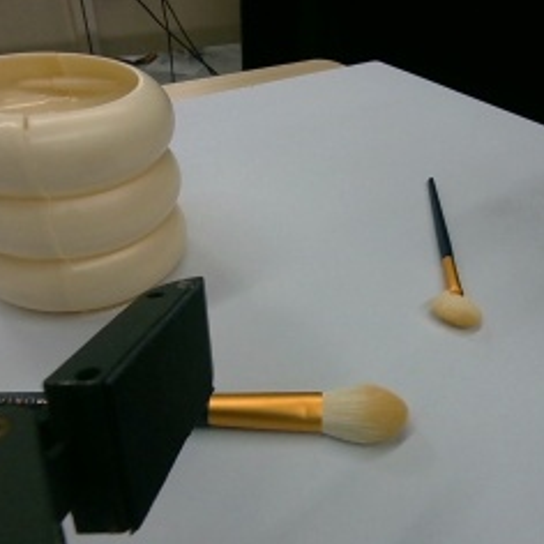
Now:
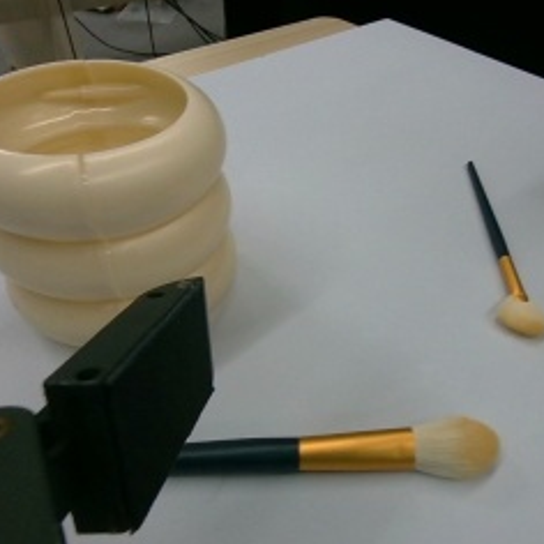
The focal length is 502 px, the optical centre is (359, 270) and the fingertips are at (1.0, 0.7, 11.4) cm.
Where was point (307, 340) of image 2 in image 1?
[243, 316]
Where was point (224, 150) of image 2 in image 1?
[172, 130]
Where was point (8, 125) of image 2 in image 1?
out of view
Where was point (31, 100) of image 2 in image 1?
[7, 86]
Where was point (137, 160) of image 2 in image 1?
[81, 125]
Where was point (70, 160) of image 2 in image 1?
[17, 119]
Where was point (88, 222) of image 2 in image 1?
[31, 177]
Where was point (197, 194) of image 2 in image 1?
[141, 166]
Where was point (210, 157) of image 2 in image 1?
[156, 133]
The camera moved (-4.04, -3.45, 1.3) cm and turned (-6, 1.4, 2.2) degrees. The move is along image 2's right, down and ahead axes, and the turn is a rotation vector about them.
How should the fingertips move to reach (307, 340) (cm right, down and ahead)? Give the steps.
Match in image 1: (243, 316)
Lens distortion: small
Corrected for the turn = (243, 316) rotated by (6, -1.4, -2.2) degrees = (231, 268)
Disparity in x = 231 − 307 = -76 px
Pixels from centre = 231 − 359 = -128 px
Depth = (focal length × move right − pixels from centre × move ahead) ÷ disparity = (502 × (-4.04) − (-128) × 1.3) ÷ (-76) = (-2028.08 − (-166.4)) ÷ (-76) = -1861.68 ÷ (-76) = 24.5 cm
Right of the camera = (x − centre x) × depth ÷ focal length = (307 − 359) × 24.5 ÷ 502 = -2.5 cm
Down from the camera = (y − centre y) × depth ÷ focal length = (340 − 270) × 24.5 ÷ 502 = 3.4 cm
From the fingertips = (right, down, depth) − fingertips = (-2.5, 3.4, 24.5) − (1.0, 0.7, 11.4) = (-3.5, 2.7, 13.1) cm
Would closing now pinch that exact spot? no
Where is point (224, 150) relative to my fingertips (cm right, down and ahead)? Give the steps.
Match in image 1: (172, 130)
Lens distortion: small
Corrected for the turn = (172, 130) rotated by (6, -1.4, -2.2) degrees = (144, 78)
Disparity in x = 144 − 224 = -80 px
Pixels from centre = 144 − 359 = -215 px
Depth = (focal length × move right − pixels from centre × move ahead) ÷ disparity = (502 × (-4.04) − (-215) × 1.3) ÷ (-80) = (-2028.08 − (-279.5)) ÷ (-80) = -1748.58 ÷ (-80) = 21.9 cm
Right of the camera = (x − centre x) × depth ÷ focal length = (224 − 359) × 21.9 ÷ 502 = -5.9 cm
Down from the camera = (y − centre y) × depth ÷ focal length = (150 − 270) × 21.9 ÷ 502 = -5.2 cm
From the fingertips = (right, down, depth) − fingertips = (-5.9, -5.2, 21.9) − (1.0, 0.7, 11.4) = (-6.9, -5.9, 10.5) cm
Would closing now pinch that exact spot? no
